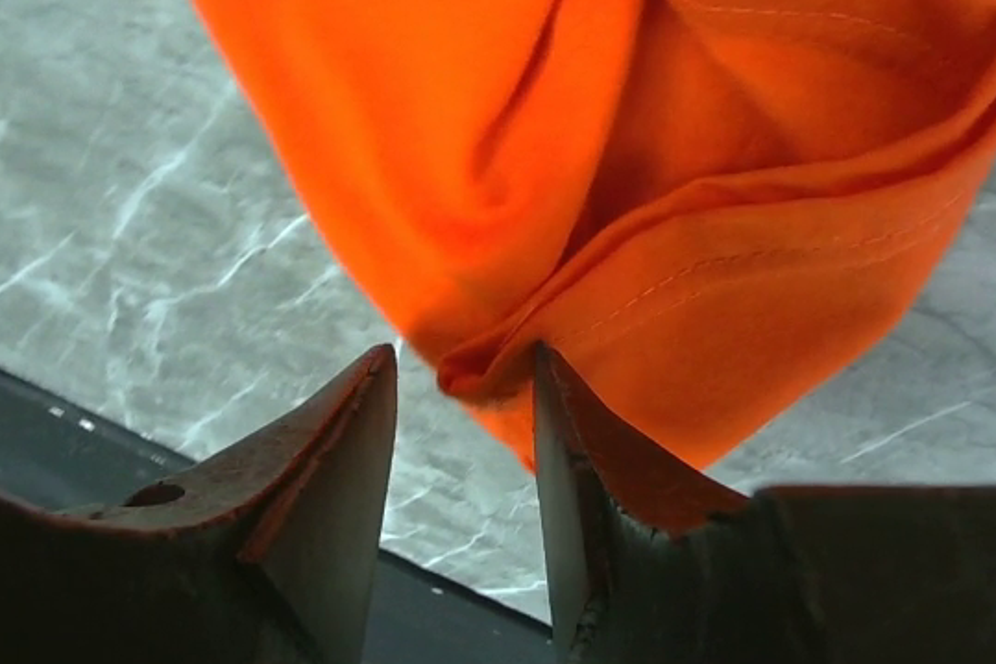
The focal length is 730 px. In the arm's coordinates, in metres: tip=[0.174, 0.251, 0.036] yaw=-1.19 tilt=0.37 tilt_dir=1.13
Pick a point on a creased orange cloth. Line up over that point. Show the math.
Creased orange cloth: pixel (660, 106)
Going straight down, the gripper lands at: (466, 352)
Gap right in the picture ≈ 0.032 m
Gap up in the picture ≈ 0.052 m
Picture right, in the arm's axes = (cos(yaw), sin(yaw)) = (cos(-1.19), sin(-1.19)) = (0.372, -0.928)
Picture up, in the arm's axes = (-sin(yaw), cos(yaw)) = (0.928, 0.372)
Move = gap right · picture right + gap up · picture up = 0.032 · (0.372, -0.928) + 0.052 · (0.928, 0.372) = (0.060, -0.010) m
Goal = tip + move = (0.174, 0.251) + (0.060, -0.010) = (0.234, 0.241) m
Distance to move = √(0.060² + (-0.010)²) = 0.061 m
Lined up already (within 0.02 m)? 0.061 ≥ 0.02, so no
